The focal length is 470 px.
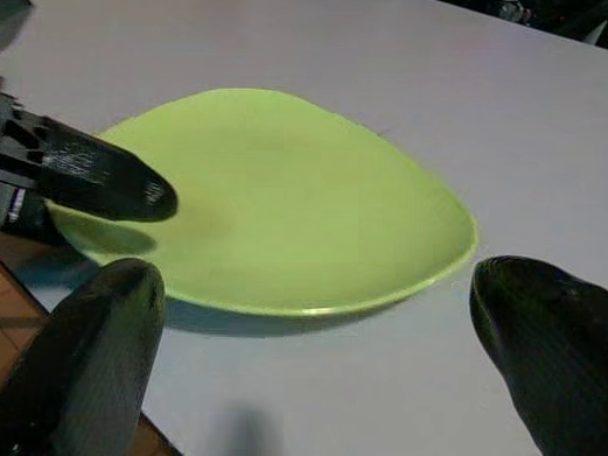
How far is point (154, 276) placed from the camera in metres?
0.10

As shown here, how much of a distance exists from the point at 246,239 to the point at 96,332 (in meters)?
0.18

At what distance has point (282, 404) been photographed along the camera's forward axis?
18.6 cm

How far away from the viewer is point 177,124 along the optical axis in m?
0.31

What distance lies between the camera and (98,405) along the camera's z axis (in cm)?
6.7

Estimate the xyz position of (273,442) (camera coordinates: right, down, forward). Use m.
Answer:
(-0.012, 0.081, 0.174)

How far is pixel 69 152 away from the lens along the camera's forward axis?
17.8cm

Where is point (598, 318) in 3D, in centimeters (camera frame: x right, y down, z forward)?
(4.4, 1.4, 7.2)

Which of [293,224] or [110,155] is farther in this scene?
[293,224]

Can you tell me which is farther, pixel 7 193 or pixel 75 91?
pixel 75 91

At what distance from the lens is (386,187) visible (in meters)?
0.29

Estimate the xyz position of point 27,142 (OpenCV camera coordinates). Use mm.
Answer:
(-106, -32, 175)

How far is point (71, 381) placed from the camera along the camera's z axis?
0.06 metres

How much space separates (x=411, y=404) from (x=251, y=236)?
0.12 metres

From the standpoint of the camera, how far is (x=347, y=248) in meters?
0.25

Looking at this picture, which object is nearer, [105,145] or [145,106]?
[105,145]

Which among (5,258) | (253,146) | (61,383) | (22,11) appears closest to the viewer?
(61,383)

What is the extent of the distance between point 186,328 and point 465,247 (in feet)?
0.45

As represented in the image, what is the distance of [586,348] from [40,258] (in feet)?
0.78

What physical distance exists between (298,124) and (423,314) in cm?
17.4

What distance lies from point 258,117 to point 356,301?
18.5cm

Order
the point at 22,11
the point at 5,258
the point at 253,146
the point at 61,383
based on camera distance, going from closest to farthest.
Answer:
1. the point at 61,383
2. the point at 22,11
3. the point at 5,258
4. the point at 253,146

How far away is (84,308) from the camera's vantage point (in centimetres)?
7.3
